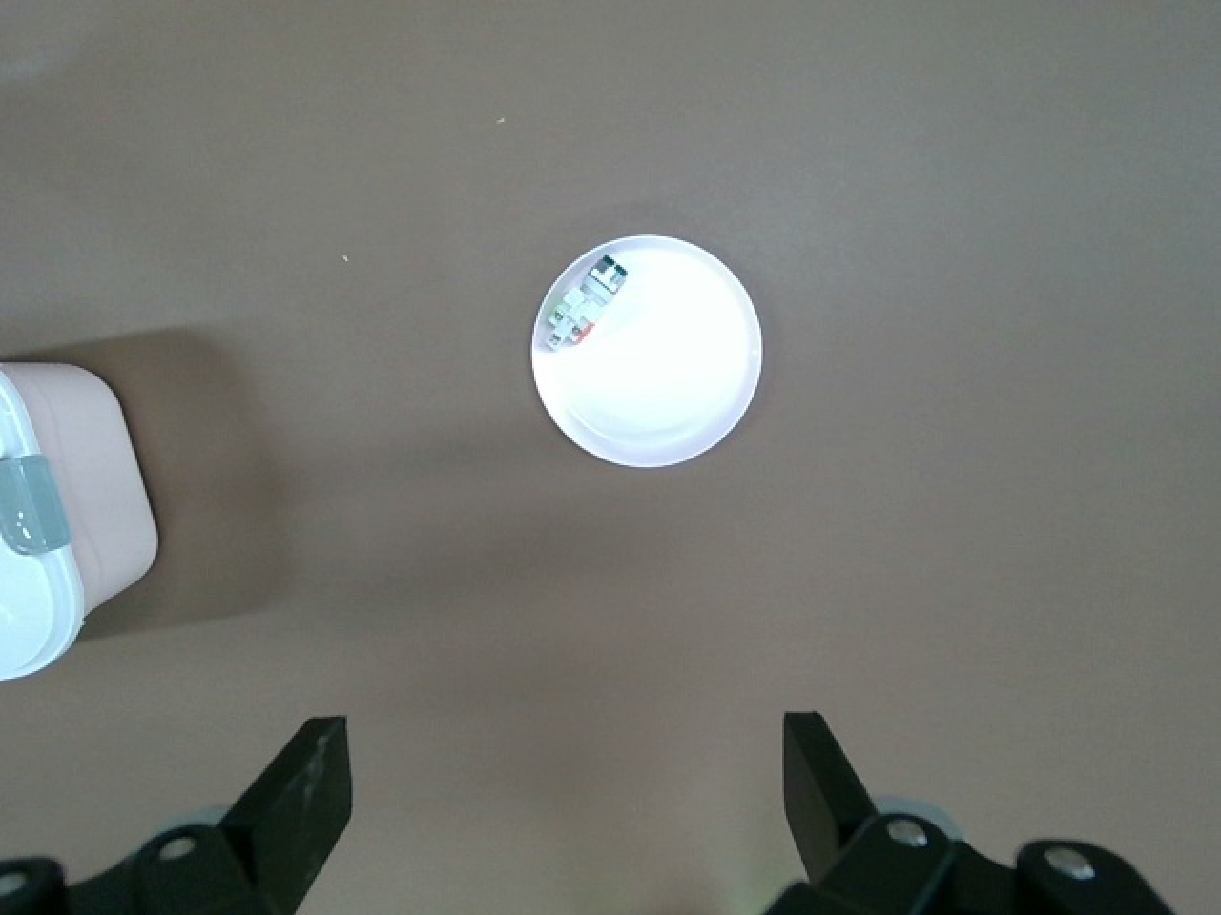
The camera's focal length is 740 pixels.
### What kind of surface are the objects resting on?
A plain, smooth brownish-grey surface

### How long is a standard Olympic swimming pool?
A standard Olympic swimming pool is 50 metres long.

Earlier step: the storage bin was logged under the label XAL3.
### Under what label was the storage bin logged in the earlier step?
XAL3

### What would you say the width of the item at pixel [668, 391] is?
18.5 cm.

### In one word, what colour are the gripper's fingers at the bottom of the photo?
Black

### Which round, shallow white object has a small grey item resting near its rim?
A plate

